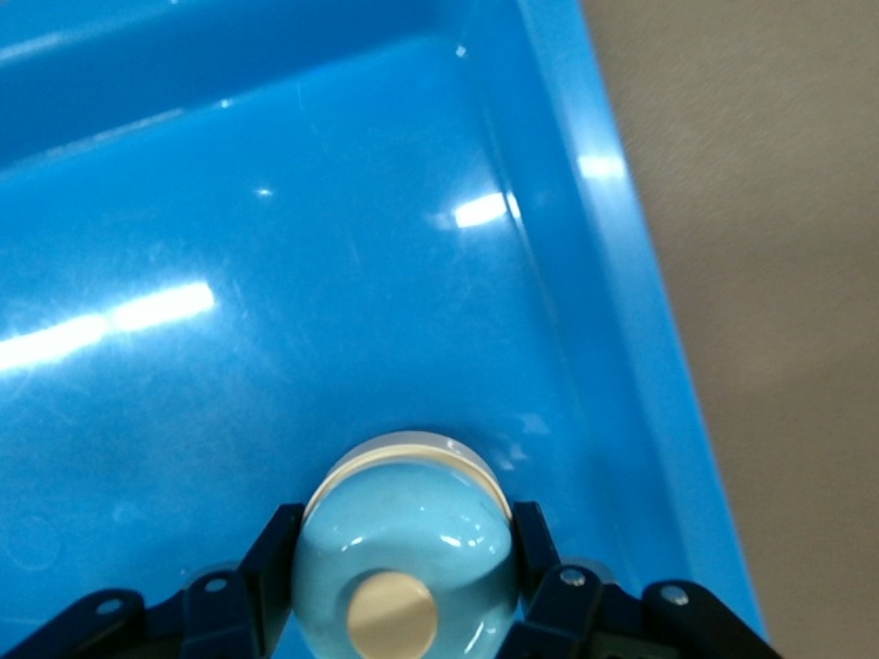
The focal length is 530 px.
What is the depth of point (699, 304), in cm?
16.5
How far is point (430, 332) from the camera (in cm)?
16.1
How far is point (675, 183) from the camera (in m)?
0.162
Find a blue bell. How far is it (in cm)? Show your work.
Pixel: (405, 549)
Edges: (297, 545), (514, 545)
Size in the image = 514 - 297 = 217 px
Physical size ≈ 5.3 cm
Depth = focal length × physical size / size in the image = 530 × 5.3 / 217 = 12.9 cm
